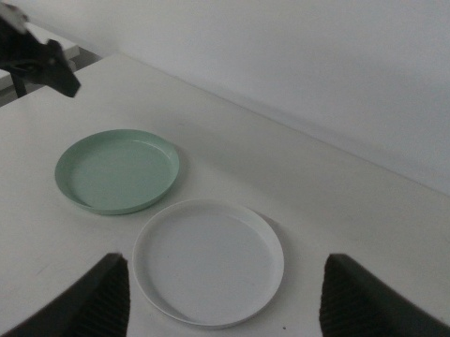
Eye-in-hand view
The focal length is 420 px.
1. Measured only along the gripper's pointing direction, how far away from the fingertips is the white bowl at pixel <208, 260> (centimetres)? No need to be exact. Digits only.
37
